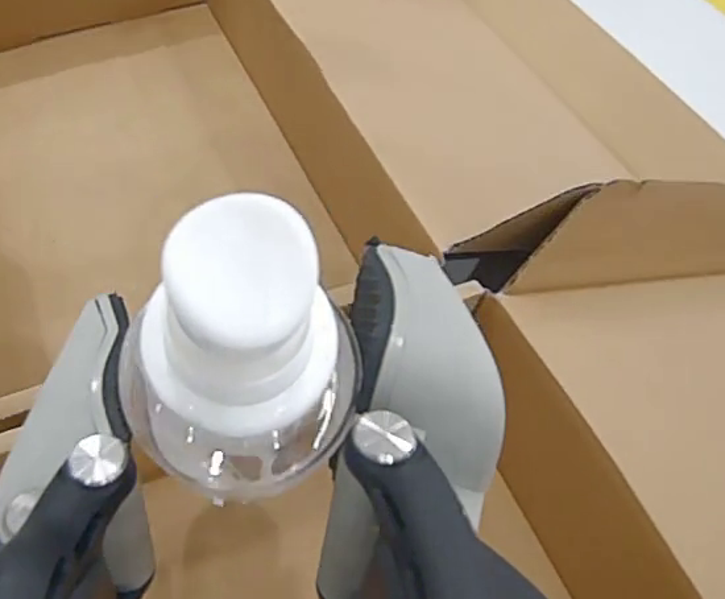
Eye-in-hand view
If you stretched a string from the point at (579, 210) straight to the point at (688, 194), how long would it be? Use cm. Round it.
About 7 centimetres, straight-line.
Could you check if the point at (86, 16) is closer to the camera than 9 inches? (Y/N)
N
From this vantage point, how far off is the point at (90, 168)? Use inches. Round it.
Around 14 inches.
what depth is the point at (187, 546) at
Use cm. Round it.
The camera is 26 centimetres from the point at (187, 546).
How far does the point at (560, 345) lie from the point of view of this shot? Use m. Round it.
The camera is 0.26 metres from the point at (560, 345).
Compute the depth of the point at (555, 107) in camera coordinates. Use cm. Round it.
The point at (555, 107) sits about 44 centimetres away.
